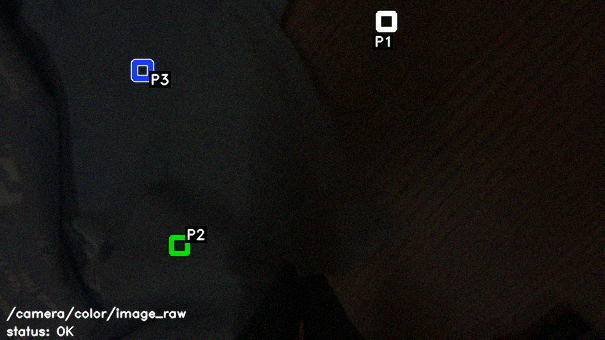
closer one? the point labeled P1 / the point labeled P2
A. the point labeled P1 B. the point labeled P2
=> A.
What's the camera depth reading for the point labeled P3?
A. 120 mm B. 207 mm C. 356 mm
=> B.
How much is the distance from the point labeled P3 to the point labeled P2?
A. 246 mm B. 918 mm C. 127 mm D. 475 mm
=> C.
